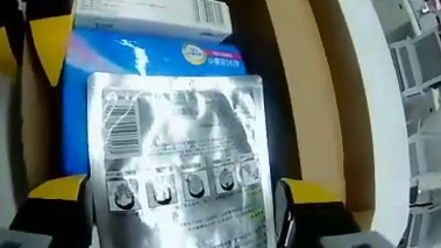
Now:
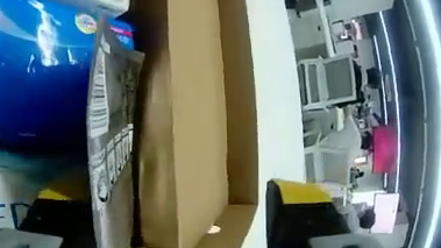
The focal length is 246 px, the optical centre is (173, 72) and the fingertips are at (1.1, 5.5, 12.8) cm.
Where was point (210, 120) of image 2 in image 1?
[326, 128]
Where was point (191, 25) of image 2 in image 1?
[293, 34]
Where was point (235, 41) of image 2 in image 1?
[336, 39]
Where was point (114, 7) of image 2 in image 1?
[217, 32]
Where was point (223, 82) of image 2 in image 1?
[332, 82]
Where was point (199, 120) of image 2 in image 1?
[317, 130]
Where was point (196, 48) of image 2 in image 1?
[302, 57]
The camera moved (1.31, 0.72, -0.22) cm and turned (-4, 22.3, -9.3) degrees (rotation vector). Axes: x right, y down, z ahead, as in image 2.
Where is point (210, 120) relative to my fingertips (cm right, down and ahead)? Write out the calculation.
In image 1: (326, 128)
Lens distortion: too large to triangulate
Depth by eye ≈ 24.4 cm
Right of the camera = (x - centre x) * depth / focal length = (210 - 173) * 24.4 / 246 = 3.7 cm
Down from the camera = (y - centre y) * depth / focal length = (120 - 72) * 24.4 / 246 = 4.8 cm
Offset = (right, down, depth) - fingertips = (3.7, 4.8, 24.4) - (1.1, 5.5, 12.8) = (2.6, -0.7, 11.6) cm
Between the fingers? no
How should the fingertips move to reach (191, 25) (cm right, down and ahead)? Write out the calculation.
In image 1: (293, 34)
Lens distortion: too large to triangulate
Depth by eye ≈ 22.7 cm
Right of the camera ≈ 1.7 cm
Down from the camera ≈ -4.5 cm
Offset = (right, down, depth) - fingertips = (1.7, -4.5, 22.7) - (1.1, 5.5, 12.8) = (0.6, -10.0, 9.9) cm
Between the fingers? no
